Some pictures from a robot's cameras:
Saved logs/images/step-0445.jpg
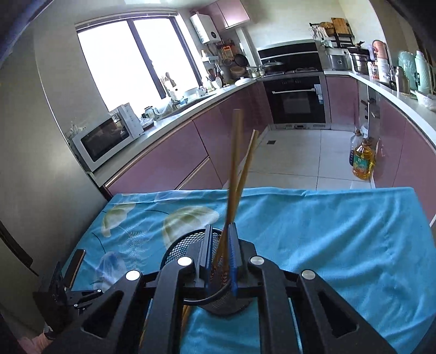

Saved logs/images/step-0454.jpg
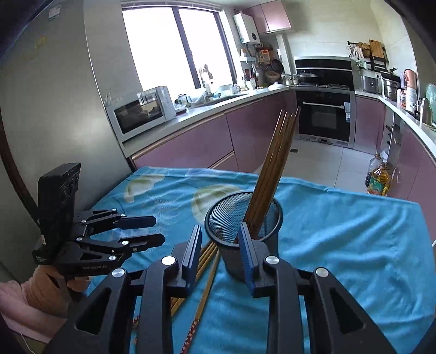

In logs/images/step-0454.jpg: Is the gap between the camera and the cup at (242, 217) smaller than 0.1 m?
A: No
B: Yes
A: No
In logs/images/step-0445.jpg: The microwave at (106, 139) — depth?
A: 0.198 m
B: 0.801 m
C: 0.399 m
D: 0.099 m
B: 0.801 m
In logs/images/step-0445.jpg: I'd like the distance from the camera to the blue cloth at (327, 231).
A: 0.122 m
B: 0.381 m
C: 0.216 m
C: 0.216 m
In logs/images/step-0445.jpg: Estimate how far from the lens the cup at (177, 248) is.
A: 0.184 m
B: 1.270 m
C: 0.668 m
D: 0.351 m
A: 0.184 m
